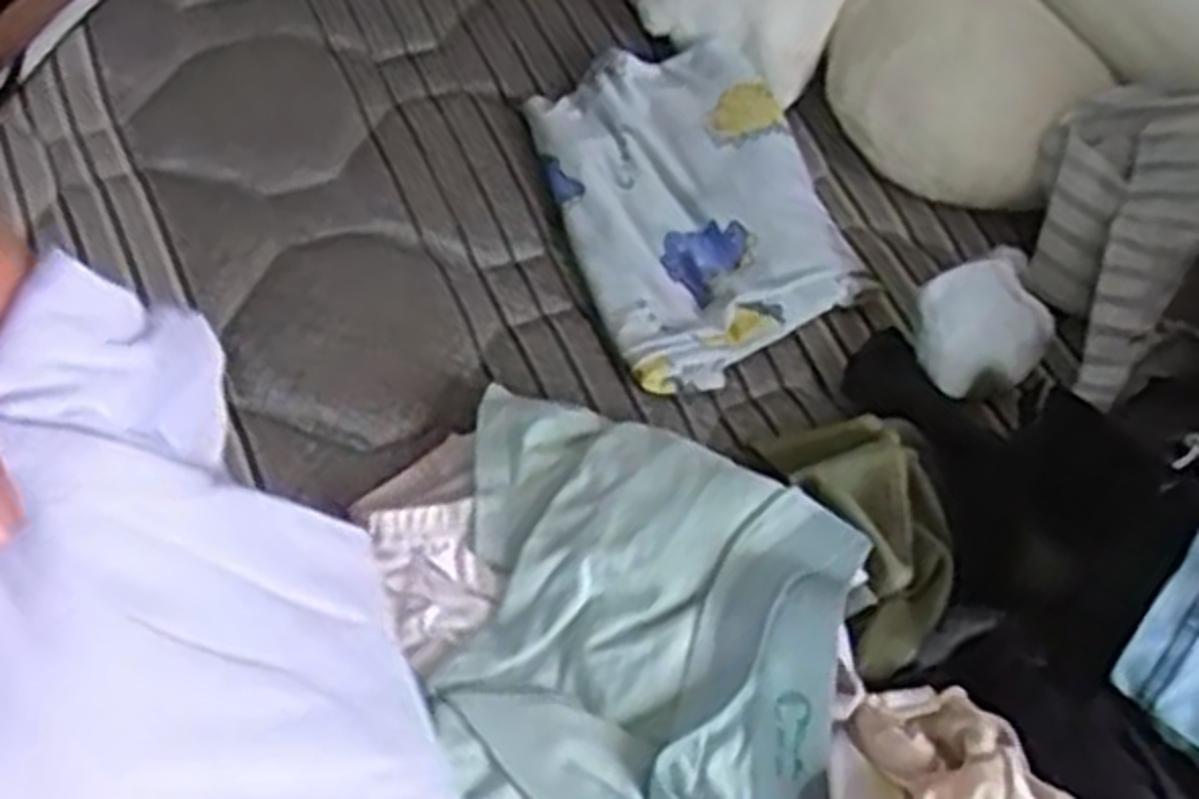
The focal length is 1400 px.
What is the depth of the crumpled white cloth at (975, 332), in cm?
72.2
